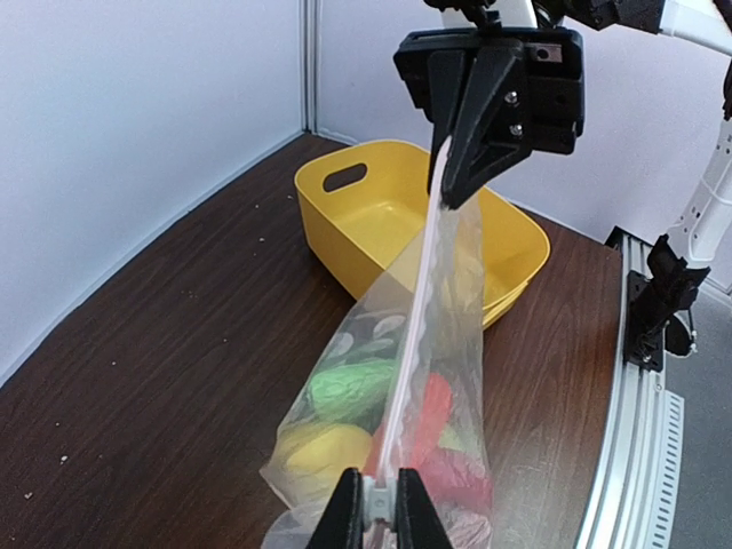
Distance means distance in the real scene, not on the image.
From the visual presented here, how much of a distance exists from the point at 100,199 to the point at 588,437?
720 mm

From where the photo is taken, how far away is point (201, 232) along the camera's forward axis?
0.564m

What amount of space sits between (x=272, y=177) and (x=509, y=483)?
61.3cm

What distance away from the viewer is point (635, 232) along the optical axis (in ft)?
2.063

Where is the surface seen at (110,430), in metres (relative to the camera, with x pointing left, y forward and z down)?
(0.300, 0.344, 0.164)

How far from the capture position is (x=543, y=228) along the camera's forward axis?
0.632m

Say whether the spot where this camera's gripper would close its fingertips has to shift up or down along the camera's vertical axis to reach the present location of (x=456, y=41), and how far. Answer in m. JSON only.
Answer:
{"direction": "up", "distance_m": 0.176}

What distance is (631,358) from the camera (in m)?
0.447

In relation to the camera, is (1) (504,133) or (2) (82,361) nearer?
(1) (504,133)

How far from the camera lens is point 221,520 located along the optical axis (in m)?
0.304

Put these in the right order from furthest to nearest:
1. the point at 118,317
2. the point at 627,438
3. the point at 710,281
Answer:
the point at 710,281, the point at 118,317, the point at 627,438

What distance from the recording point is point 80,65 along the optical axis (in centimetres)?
33.5

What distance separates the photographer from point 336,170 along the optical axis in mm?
532

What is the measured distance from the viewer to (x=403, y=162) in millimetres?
576

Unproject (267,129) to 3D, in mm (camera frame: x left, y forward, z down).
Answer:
(221, 721, -319)

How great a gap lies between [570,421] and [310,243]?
40.6 centimetres

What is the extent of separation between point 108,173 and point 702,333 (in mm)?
978

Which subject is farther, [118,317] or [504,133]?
[118,317]

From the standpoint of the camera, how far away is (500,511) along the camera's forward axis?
1.072 feet

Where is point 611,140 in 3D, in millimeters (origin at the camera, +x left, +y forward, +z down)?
(-409, 549, -253)

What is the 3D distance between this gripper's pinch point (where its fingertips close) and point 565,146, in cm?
18.8

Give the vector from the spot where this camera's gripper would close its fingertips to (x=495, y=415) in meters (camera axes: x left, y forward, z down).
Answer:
(-0.133, 0.307, 0.092)

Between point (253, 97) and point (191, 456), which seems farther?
point (253, 97)

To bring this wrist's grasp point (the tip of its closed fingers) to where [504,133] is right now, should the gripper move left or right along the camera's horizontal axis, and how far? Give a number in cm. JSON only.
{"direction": "right", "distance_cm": 6.6}

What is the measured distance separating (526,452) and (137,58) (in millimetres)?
707

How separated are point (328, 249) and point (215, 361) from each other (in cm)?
19.2

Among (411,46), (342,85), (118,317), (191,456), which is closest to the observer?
(411,46)
